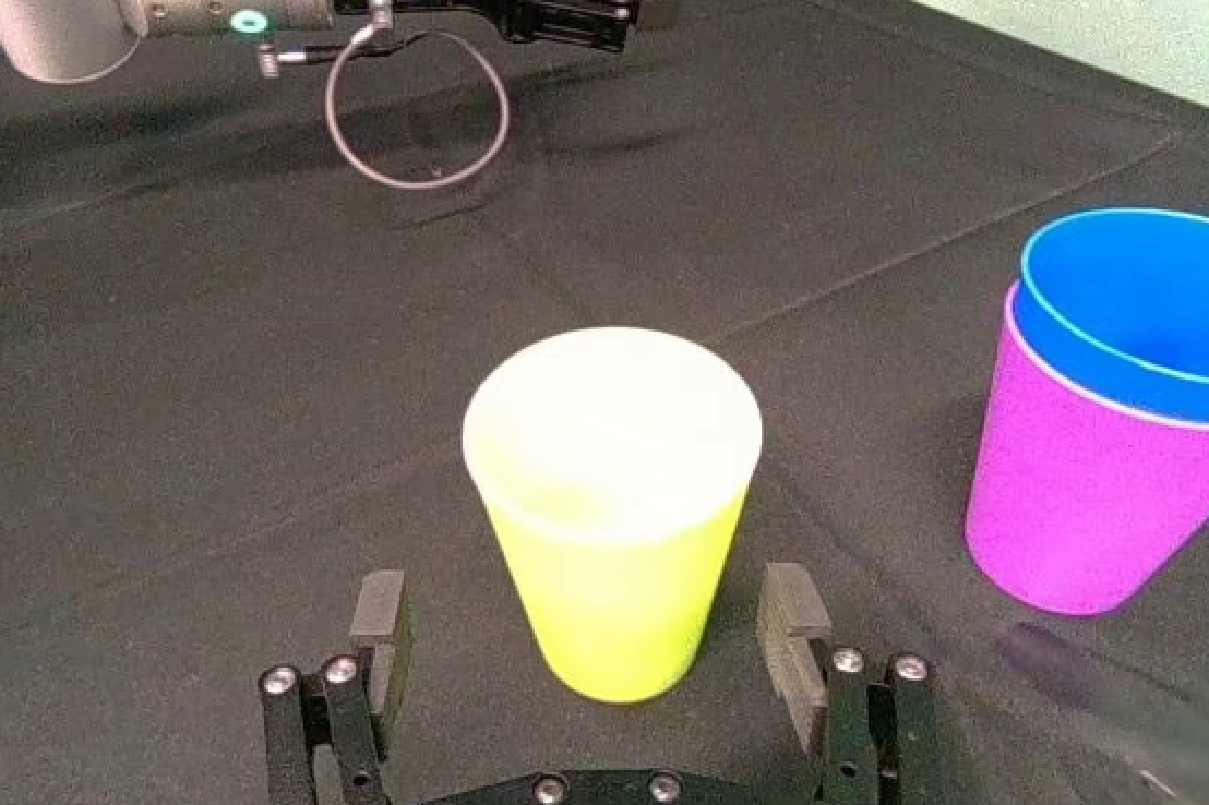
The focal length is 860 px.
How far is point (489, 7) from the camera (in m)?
0.37
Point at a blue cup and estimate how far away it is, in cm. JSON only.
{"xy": [1138, 302], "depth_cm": 21.6}
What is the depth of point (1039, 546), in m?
0.22
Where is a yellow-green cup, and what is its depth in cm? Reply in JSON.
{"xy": [614, 500], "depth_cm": 21.7}
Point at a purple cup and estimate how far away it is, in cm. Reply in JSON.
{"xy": [1079, 491], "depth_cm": 19.6}
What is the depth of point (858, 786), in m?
0.14
